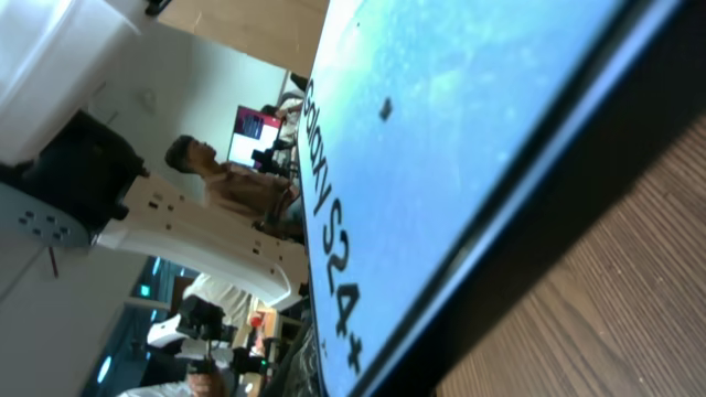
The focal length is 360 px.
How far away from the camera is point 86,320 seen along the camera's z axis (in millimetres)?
3221

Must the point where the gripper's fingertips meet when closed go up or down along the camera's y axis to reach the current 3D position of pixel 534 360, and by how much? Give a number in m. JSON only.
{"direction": "down", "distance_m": 0.091}

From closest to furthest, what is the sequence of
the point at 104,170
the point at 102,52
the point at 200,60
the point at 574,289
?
the point at 102,52, the point at 574,289, the point at 104,170, the point at 200,60

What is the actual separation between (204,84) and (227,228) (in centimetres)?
359.5

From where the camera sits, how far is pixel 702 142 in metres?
0.21

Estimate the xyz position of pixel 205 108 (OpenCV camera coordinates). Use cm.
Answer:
(-142.9, -88.0, 354.4)

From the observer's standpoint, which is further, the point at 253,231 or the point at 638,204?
the point at 253,231

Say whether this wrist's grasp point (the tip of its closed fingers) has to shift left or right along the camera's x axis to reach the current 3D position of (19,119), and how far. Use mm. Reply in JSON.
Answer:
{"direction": "left", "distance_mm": 194}

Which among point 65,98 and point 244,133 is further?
point 244,133

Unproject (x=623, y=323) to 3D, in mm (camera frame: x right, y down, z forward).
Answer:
(172, 79, 222)

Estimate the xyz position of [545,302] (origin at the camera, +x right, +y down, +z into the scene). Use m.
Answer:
(0.154, 0.083, 0.280)

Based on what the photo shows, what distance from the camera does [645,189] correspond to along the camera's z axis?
23.2 centimetres

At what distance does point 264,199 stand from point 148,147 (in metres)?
2.62

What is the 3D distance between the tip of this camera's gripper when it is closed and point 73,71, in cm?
20.5

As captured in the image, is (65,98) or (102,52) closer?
(102,52)

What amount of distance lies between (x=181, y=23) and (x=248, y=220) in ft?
3.18

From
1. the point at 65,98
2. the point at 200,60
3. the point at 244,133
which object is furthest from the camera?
the point at 200,60

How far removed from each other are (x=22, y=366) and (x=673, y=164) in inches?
164.02

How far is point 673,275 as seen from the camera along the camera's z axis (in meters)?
0.20

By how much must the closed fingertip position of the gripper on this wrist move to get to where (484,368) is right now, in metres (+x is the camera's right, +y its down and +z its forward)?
(0.121, 0.119, 0.223)

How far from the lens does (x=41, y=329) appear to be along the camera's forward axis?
3.04 metres

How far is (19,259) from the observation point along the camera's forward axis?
3.09m

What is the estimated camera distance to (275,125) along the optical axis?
261.6 cm

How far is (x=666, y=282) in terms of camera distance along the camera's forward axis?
0.677 feet

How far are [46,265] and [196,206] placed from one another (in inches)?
151.93

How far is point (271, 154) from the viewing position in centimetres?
241.2

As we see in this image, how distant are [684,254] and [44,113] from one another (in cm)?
38.1
